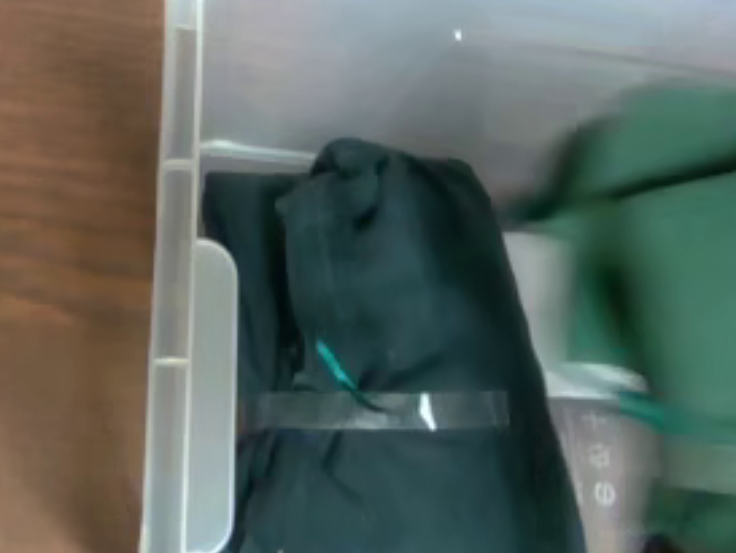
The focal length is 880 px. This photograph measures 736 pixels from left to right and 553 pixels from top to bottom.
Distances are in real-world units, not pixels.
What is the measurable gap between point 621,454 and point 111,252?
0.738 feet

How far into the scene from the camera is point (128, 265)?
0.337 metres

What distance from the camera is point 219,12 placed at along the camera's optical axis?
272 millimetres

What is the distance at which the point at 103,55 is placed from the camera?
1.180 ft

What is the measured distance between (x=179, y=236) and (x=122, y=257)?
138mm

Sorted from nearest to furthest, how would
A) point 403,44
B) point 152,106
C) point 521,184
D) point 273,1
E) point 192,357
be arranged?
point 192,357
point 273,1
point 403,44
point 152,106
point 521,184

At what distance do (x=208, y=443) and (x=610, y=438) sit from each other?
220 mm

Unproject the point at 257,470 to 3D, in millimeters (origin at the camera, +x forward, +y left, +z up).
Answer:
(284, 36, -63)

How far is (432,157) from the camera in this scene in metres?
0.374

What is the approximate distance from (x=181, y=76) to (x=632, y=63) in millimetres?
178

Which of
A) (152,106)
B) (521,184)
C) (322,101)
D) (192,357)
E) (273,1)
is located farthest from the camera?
(521,184)

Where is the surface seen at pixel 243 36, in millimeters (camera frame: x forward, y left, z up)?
(290, 42, 80)

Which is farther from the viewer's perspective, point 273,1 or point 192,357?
point 273,1

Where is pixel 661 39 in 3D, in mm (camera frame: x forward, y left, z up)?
(319, -97, 80)

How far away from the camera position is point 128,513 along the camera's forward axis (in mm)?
311

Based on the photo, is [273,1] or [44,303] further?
[44,303]

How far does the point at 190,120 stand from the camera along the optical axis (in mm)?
217

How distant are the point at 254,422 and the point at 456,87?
0.468 ft

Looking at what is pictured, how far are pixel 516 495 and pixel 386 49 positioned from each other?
0.499ft

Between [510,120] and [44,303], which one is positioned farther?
[510,120]

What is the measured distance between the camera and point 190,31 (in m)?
0.225

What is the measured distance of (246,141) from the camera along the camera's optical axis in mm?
357

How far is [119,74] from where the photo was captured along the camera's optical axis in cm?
36.0
